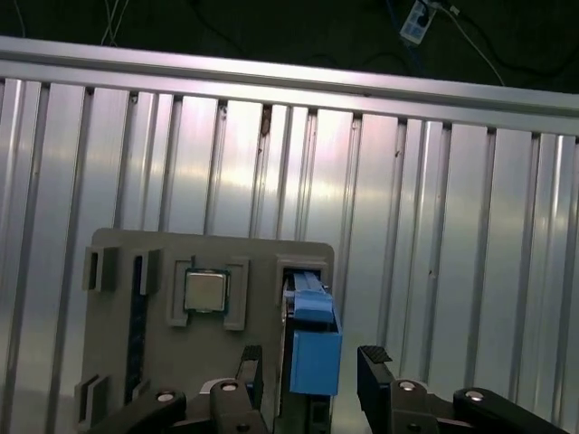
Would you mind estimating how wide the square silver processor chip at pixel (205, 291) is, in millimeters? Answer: approx. 34 mm
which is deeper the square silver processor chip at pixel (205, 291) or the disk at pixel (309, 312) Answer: the square silver processor chip
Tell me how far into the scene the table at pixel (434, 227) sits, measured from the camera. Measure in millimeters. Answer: approx. 316 mm
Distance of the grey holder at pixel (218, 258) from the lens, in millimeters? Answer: approx. 303 mm
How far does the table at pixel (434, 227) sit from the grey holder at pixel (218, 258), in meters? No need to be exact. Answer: approx. 0.19 m
